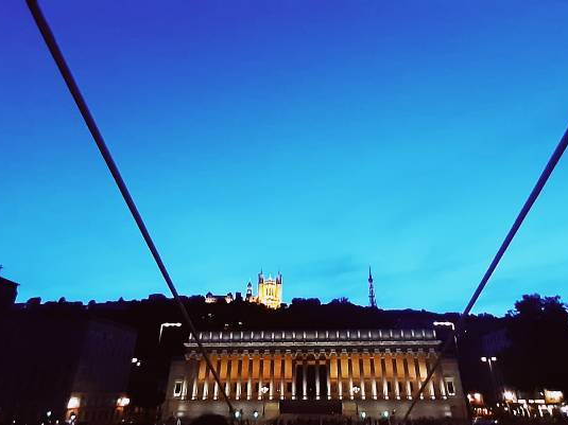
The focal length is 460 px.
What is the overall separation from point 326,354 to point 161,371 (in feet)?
93.8

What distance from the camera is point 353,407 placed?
206 ft

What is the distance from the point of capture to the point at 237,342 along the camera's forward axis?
71.5 m

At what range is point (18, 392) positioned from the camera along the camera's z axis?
50.2 m

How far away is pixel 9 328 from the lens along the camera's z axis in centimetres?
5527

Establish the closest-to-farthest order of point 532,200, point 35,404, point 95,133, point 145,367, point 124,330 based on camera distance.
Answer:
point 95,133 → point 532,200 → point 35,404 → point 124,330 → point 145,367

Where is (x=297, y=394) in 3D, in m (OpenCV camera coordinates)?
(2.06, 26.56, 66.52)

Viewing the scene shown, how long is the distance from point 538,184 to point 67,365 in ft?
183

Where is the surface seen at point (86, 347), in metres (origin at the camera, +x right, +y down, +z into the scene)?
(-22.56, 15.46, 53.05)

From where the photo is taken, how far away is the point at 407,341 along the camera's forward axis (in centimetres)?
6861

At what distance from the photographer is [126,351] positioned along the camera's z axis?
62.5 metres

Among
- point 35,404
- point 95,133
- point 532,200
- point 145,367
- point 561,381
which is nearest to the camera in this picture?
point 95,133

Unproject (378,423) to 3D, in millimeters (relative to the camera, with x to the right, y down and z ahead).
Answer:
(10542, 23495, 50649)

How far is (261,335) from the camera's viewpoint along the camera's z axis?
72.0m

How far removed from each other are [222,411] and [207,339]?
40.8 ft

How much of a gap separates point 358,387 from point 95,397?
3498cm

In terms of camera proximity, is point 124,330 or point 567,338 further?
point 124,330

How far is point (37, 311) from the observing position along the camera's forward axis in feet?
185

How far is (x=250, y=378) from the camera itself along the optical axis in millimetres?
67763

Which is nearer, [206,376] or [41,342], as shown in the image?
[41,342]

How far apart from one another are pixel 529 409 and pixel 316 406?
2724 centimetres

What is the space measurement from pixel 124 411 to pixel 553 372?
5236 centimetres
